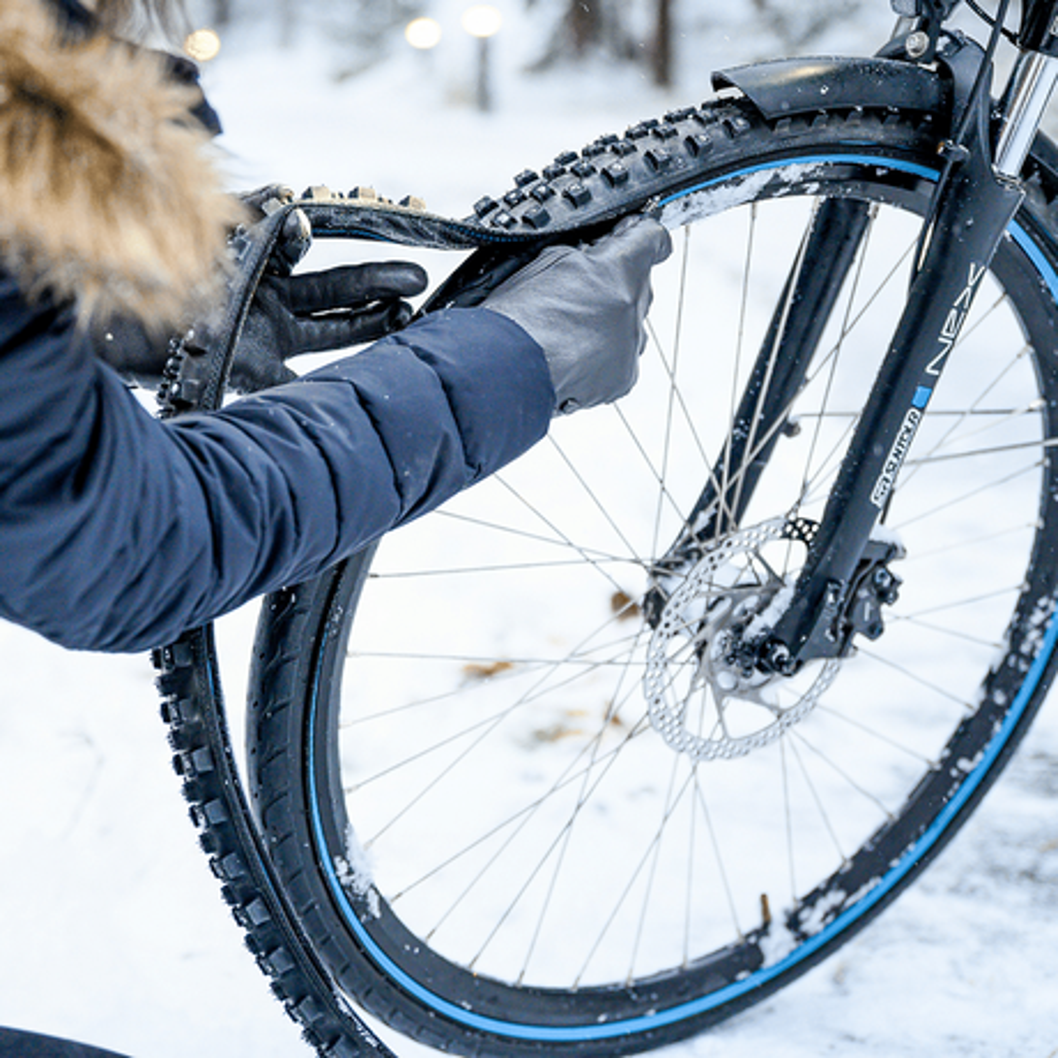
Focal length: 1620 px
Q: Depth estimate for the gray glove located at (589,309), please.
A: 90 centimeters or so.
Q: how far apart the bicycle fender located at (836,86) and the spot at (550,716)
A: That's roughly 74 centimeters.
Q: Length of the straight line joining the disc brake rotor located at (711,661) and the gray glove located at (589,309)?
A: roughly 37 centimeters
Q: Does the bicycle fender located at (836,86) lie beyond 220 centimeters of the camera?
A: No
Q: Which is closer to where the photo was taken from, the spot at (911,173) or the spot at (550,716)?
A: Looks like the spot at (911,173).
